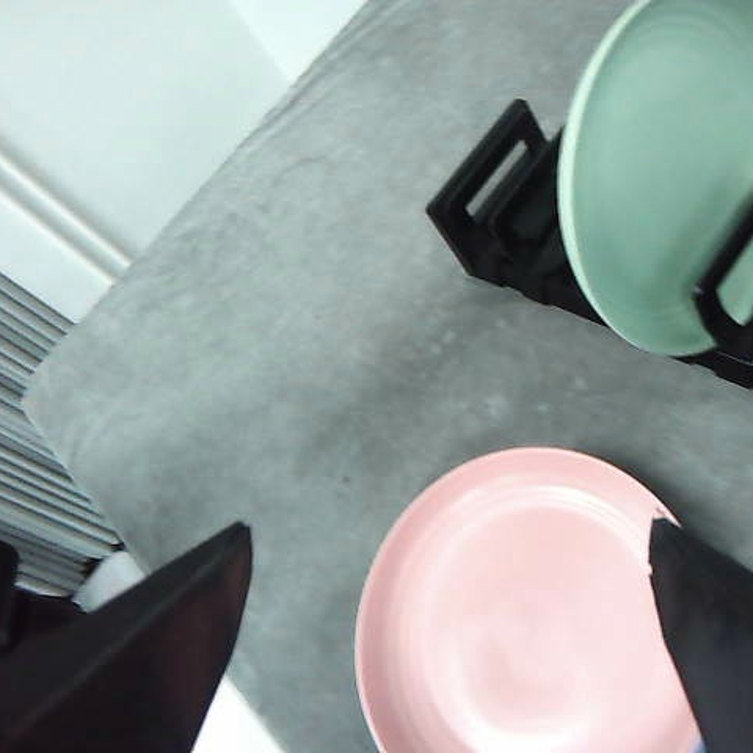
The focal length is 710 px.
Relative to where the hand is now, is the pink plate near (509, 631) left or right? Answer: I'm going with right.
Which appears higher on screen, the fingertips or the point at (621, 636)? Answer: The fingertips are higher in the image.
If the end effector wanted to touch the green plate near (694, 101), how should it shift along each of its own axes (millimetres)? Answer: Go 136 mm right, 71 mm up and 321 mm forward.
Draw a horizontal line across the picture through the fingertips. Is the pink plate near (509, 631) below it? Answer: Yes.
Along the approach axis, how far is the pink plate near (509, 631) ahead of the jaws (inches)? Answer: I'd say 8.6 in.
